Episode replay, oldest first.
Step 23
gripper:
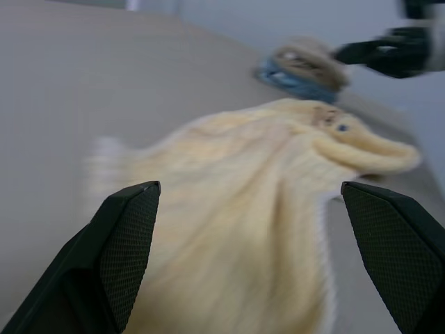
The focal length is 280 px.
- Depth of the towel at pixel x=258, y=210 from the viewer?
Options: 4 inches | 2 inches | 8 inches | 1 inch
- 8 inches
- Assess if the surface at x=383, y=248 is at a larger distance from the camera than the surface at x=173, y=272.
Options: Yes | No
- No
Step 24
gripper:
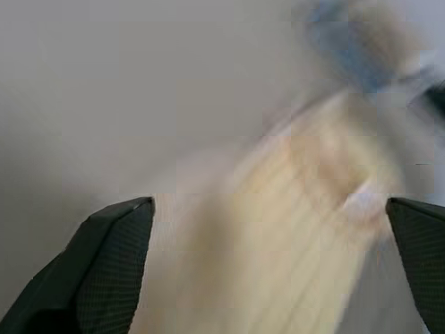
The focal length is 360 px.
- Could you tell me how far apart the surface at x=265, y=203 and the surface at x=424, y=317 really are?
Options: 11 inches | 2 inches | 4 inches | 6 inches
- 6 inches
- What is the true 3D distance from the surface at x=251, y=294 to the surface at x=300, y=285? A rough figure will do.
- 2 inches
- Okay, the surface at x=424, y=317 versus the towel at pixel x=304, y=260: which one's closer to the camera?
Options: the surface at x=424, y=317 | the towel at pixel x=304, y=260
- the surface at x=424, y=317
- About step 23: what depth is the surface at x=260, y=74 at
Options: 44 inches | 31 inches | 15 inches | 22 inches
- 22 inches
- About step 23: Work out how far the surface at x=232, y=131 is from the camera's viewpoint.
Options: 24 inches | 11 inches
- 11 inches
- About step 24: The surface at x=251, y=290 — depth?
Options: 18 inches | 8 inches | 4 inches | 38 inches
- 8 inches
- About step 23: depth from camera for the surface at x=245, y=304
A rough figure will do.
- 6 inches
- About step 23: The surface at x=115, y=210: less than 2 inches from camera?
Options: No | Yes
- No
